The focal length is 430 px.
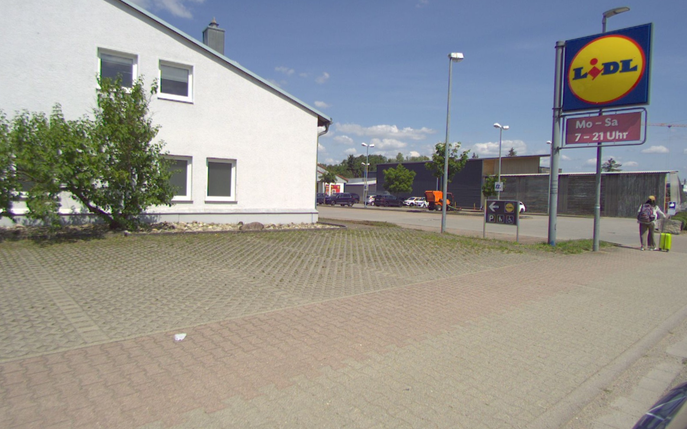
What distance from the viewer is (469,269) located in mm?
8213

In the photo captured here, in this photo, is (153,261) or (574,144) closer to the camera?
(153,261)

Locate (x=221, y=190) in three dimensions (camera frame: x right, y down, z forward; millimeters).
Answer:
(-4052, -762, 13924)

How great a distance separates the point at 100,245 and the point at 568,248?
1137 cm

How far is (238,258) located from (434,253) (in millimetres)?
4424

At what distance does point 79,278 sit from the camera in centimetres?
581

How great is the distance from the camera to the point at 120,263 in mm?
6879

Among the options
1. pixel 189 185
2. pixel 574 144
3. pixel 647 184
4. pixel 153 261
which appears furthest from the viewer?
pixel 647 184

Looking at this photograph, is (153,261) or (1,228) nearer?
(153,261)

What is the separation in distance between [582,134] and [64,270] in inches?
498

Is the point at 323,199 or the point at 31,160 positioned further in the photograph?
the point at 323,199

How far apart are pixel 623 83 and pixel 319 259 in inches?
363

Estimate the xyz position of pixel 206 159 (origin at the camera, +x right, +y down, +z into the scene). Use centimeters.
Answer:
(-443, -169, 1346)

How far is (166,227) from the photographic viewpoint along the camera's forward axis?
11.4 meters

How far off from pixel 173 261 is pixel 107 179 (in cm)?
391

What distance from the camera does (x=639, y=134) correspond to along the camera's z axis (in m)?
11.4

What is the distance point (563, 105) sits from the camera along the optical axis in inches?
493

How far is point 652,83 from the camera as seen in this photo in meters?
11.0

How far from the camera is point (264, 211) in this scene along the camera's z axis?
575 inches

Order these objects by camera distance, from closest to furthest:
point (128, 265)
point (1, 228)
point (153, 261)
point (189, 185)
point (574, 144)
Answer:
1. point (128, 265)
2. point (153, 261)
3. point (1, 228)
4. point (574, 144)
5. point (189, 185)

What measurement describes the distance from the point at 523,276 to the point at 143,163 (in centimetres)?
893

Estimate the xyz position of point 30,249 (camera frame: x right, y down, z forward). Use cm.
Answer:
(-586, 63, 766)

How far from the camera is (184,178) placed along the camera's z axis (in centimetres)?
1312
